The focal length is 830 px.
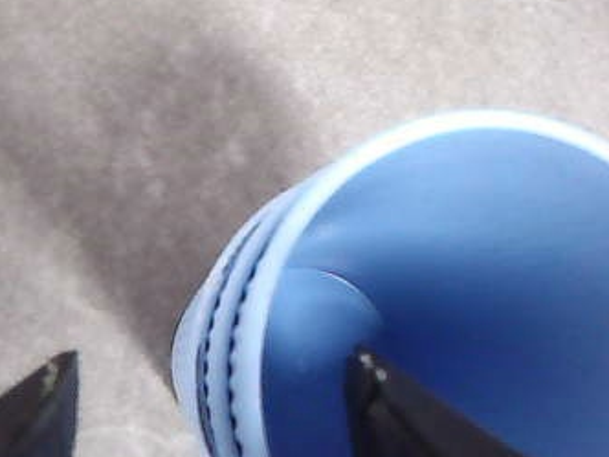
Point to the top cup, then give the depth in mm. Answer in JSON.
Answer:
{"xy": [531, 298], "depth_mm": 175}

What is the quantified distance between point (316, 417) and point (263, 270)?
0.14m

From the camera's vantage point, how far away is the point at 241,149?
278 millimetres

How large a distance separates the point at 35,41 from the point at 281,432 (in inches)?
5.72

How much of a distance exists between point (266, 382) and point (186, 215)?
0.200 ft

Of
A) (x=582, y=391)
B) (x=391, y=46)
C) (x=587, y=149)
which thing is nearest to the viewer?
(x=587, y=149)

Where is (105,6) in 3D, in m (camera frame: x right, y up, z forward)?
(-0.066, 0.074, 0.271)

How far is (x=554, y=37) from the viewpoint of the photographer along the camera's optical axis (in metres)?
0.32

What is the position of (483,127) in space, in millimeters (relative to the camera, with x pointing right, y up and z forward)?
(27, 16, 133)

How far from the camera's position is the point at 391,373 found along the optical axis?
123 mm

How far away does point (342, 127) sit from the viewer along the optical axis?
0.951 feet

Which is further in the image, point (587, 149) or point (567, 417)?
point (567, 417)

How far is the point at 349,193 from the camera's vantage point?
0.511 feet

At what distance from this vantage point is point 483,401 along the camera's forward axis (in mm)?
194

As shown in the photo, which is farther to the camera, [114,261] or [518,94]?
[518,94]

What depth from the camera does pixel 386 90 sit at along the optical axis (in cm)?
29.7

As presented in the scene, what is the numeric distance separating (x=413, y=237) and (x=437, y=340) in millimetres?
32

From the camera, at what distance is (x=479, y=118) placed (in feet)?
0.44
